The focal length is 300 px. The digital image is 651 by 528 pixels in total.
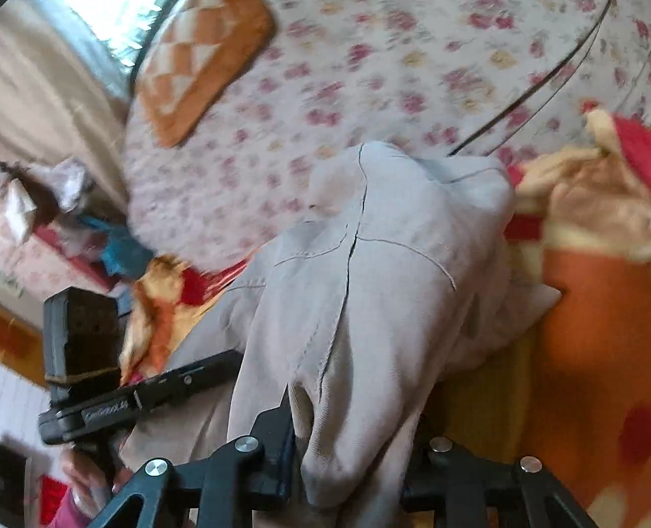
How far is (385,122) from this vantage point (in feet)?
1.091

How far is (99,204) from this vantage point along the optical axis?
1.156 meters

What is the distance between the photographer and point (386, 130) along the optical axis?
0.336 meters

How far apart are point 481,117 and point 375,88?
13.1cm

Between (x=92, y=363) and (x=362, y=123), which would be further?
(x=362, y=123)

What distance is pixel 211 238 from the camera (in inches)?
26.26

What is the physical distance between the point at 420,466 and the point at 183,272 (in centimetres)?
81.8

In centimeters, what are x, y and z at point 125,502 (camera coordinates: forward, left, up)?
(4.5, 5.3, -5.7)

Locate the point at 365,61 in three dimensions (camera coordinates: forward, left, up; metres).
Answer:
(0.319, -0.047, 0.260)

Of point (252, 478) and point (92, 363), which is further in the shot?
point (92, 363)

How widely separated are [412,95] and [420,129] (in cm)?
4.2

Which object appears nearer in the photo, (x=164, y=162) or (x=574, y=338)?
(x=574, y=338)

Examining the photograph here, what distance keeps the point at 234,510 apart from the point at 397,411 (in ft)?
0.177

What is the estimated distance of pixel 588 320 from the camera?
0.133 metres

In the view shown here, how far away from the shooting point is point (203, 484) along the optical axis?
60 millimetres

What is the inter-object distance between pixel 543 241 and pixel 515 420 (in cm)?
14.5

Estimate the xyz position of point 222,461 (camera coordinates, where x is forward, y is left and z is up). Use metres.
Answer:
(0.068, 0.030, -0.054)

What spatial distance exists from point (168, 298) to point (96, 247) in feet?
2.021

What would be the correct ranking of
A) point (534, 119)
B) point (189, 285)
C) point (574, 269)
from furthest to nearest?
point (189, 285) > point (534, 119) > point (574, 269)

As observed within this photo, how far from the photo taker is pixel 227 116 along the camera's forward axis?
0.476 m

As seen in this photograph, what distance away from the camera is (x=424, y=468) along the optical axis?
66mm

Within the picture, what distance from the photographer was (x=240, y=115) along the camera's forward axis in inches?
18.25

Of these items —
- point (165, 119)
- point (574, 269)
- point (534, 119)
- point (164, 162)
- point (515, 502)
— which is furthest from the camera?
point (164, 162)
